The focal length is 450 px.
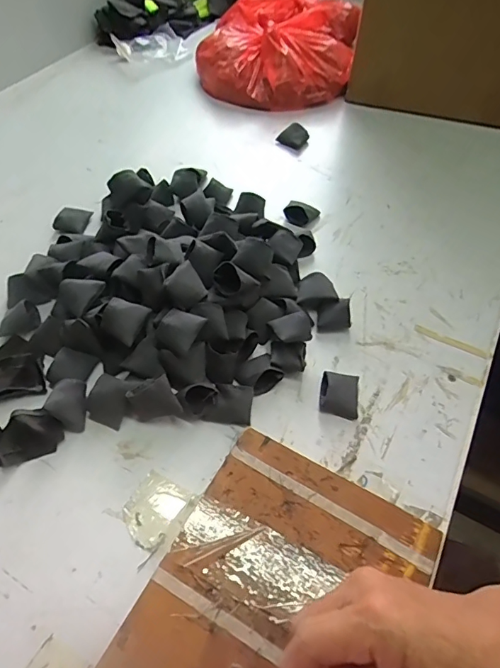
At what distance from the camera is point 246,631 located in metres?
0.309

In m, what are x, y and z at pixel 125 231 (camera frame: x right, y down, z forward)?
(-0.147, -0.121, 0.536)

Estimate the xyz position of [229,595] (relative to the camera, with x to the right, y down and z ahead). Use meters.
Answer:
(-0.014, 0.186, 0.322)

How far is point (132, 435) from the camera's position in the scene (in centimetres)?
40.8

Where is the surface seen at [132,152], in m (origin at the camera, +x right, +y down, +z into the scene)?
(-0.178, -0.272, 0.681)

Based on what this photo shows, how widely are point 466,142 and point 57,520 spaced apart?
2.554ft

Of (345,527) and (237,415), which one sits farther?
(237,415)

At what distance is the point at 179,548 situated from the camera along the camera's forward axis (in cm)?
34.0

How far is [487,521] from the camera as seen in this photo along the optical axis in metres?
1.073

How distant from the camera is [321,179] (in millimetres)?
652

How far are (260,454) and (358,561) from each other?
11.0cm

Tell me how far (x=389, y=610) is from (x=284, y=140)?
2.116 ft

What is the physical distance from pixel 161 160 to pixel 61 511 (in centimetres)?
50.7

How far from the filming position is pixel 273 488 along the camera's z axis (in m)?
0.369

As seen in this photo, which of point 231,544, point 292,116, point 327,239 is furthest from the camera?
point 292,116

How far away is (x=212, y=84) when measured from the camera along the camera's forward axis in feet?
2.588

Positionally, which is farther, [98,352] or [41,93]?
[41,93]

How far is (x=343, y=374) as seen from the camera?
0.448 metres

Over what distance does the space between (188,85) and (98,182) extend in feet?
0.922

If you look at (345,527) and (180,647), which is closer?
(180,647)

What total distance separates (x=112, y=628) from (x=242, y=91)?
0.750m

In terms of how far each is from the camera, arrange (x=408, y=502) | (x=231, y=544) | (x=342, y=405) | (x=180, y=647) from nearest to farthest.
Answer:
1. (x=180, y=647)
2. (x=231, y=544)
3. (x=408, y=502)
4. (x=342, y=405)

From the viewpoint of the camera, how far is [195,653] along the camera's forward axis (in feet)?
0.991
